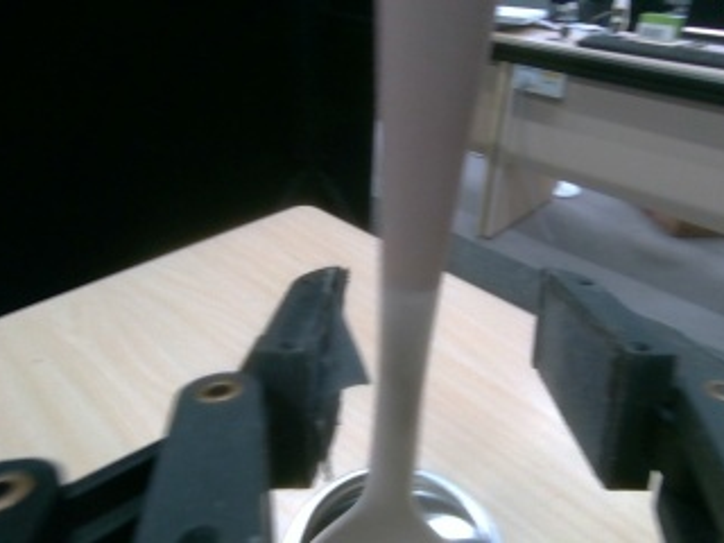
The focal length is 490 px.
closer one? the point at 469,252 / the point at 498,338
Tell me briefly.
The point at 498,338 is nearer the lens.

Does the camera see the point at 96,374 at a greater distance than the point at 134,213? Yes or no?
no

Tell me the distance from the camera to the point at 546,505. Round it. Tell me briefly.
Its depth is about 35 cm.

Distance of the point at 100,306 from the lens? Round it. Tell me briefly.
54 cm from the camera.

Please verify whether the lens is less than 80 cm from the point at 704,220. Yes or no?
no

how far is it the point at 498,338 to the point at 704,220
Round it. Tell me briefly.
Approximately 136 cm.

Please determine how far apart the point at 134,213 and the point at 469,252 are. Round it. Tell me briefly.
Around 131 cm, point to point.

